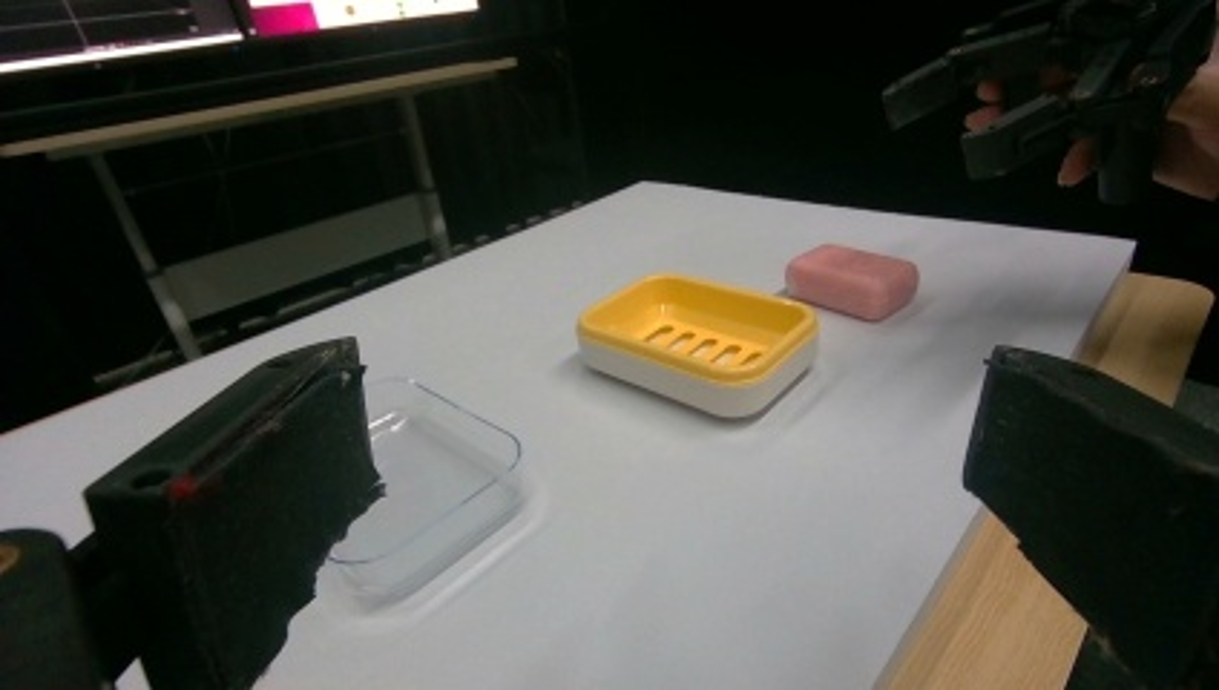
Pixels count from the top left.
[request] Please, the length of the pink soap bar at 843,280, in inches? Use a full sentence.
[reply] Based on the photo, the length of the pink soap bar at 843,280 is estimated at 3.3 inches.
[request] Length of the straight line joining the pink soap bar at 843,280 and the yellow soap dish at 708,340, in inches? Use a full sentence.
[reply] The vector from the pink soap bar at 843,280 to the yellow soap dish at 708,340 has a length of 4.1 inches.
